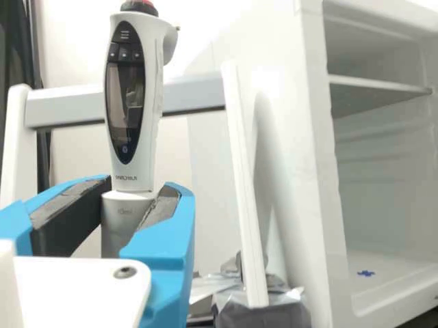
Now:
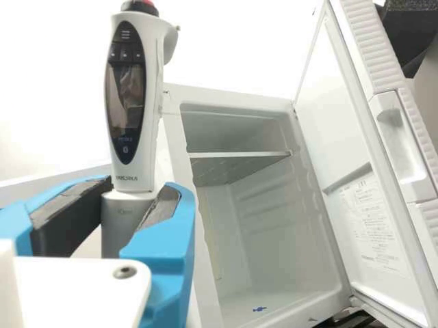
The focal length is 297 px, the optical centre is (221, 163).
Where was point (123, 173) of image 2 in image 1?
moved
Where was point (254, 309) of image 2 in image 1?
[360, 273]
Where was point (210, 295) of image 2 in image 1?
[341, 260]
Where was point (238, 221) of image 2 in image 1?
hidden
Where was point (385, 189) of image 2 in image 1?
out of view
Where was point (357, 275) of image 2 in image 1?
out of view
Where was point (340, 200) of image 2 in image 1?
out of view
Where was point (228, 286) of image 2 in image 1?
hidden
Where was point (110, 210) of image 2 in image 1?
moved
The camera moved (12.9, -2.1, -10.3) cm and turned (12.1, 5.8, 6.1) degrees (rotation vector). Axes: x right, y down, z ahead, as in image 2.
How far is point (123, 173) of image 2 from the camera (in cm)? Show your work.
In image 1: it moved, so can't triangulate
Depth ~ 12.7 cm
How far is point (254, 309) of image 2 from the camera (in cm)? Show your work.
In image 1: (360, 273)
Lens distortion: small
Without the rotation = (360, 273) rotated by (-12.1, -5.8, -6.1) degrees = (351, 329)
Parallax in x = 351 - 254 = 97 px
Pixels from centre = 351 - 221 = 130 px
Depth = (focal length * move right - pixels from centre * move ahead) / parallax = (297 * 12.9 - 130 * (-10.3)) / 97 = (3831.3 - (-1339)) / 97 = 5170.3 / 97 = 53.3 cm
